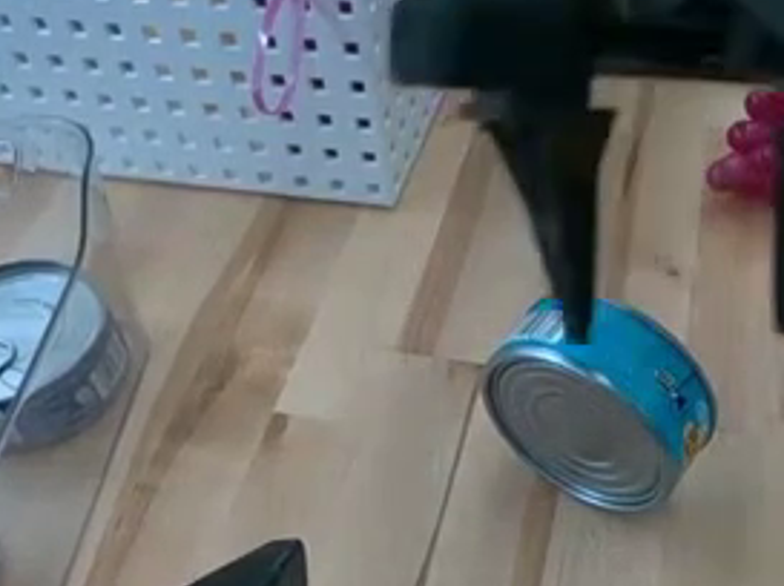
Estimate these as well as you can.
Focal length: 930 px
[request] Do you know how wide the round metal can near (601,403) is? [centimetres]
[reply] approx. 7 centimetres
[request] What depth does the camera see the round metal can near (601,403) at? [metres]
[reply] approx. 0.32 metres
